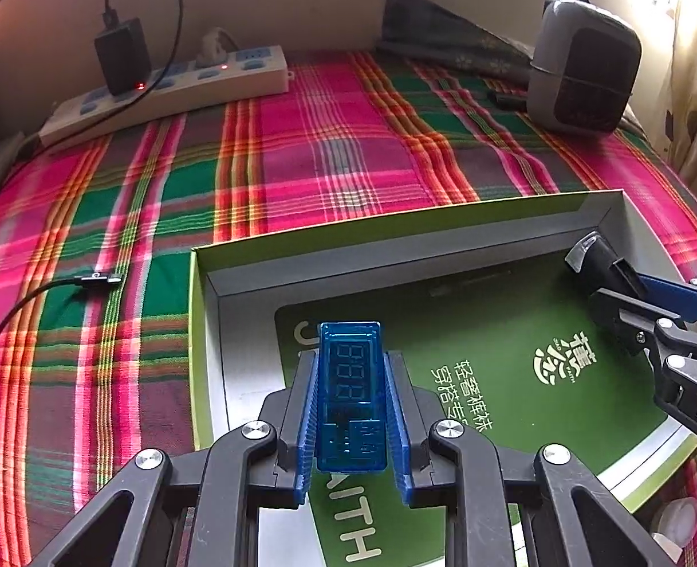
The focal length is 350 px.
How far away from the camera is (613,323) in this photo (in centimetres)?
14.1

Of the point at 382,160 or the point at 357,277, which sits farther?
the point at 382,160

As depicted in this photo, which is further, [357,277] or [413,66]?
[413,66]

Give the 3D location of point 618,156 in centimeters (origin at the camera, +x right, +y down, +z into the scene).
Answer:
(28.1, -12.9, 27.0)

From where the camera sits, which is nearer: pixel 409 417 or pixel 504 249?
pixel 409 417

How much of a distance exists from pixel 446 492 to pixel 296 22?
423 mm

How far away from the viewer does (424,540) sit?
0.334 feet

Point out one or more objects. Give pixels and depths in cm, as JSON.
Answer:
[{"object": "blue USB meter", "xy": [351, 391], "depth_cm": 10.9}, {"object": "green box", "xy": [211, 340], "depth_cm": 13.2}]

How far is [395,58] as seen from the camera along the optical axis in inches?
13.53

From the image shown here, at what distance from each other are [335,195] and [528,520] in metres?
0.183

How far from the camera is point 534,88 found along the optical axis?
0.814 feet

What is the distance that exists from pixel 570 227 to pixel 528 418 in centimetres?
11.9

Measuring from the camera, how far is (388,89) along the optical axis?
29.3 centimetres

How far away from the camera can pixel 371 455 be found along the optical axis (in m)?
0.100

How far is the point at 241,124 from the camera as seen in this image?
0.814ft

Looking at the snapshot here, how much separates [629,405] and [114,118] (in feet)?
1.406

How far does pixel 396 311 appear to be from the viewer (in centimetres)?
15.7

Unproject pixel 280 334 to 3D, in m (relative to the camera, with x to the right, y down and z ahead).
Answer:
(-0.029, 0.022, 0.148)
